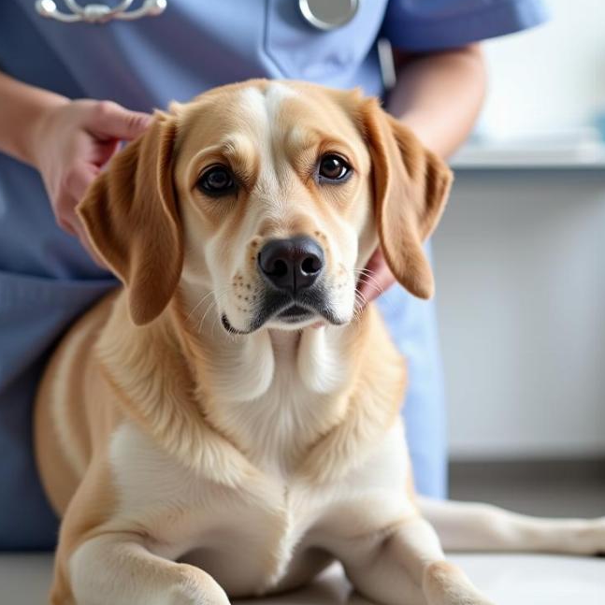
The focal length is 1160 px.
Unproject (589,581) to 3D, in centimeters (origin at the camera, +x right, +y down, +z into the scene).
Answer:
(25, 25, 103)

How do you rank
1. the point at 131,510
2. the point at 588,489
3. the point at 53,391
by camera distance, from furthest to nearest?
the point at 588,489 → the point at 53,391 → the point at 131,510

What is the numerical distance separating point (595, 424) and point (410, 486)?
3069mm

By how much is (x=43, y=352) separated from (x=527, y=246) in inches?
113

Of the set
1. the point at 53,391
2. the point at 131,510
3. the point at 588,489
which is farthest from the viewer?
the point at 588,489

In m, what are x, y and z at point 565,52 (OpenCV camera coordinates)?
(0.90, -0.85, 3.96)

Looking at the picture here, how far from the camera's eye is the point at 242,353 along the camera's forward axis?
40.2 inches

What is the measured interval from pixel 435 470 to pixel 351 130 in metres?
0.48

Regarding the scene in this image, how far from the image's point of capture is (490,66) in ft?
12.8

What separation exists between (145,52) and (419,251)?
0.35 m

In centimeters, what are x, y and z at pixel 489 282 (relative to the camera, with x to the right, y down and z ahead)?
(63, -7, 393)

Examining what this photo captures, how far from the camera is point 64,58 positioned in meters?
1.18

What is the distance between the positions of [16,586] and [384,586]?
1.12ft

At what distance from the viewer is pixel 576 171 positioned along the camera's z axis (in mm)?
3271

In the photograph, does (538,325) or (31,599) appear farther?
(538,325)

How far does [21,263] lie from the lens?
1.23 metres

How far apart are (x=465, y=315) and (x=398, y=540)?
298 centimetres

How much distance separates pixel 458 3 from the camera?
1.28m

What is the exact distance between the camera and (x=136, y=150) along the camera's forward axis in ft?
3.39

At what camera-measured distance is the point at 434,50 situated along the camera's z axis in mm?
1347

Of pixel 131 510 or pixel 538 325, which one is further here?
pixel 538 325

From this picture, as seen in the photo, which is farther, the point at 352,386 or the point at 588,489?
the point at 588,489

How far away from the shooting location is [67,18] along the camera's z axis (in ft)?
3.65
